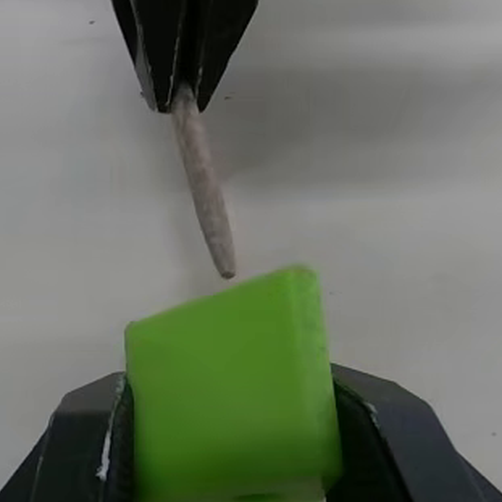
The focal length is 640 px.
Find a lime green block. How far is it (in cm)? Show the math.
Location: (228, 370)
Opposite edges: (134, 402), (332, 386)
Size in pixels = sqrt((332 - 134)^2 + (402 - 386)^2) = 199 px
Physical size ≈ 2.7 cm
Depth = focal length * physical size / size in pixels = 640 * 2.7 / 199 = 8.7 cm
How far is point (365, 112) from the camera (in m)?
0.12
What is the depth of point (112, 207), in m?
0.11
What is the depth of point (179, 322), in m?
0.09
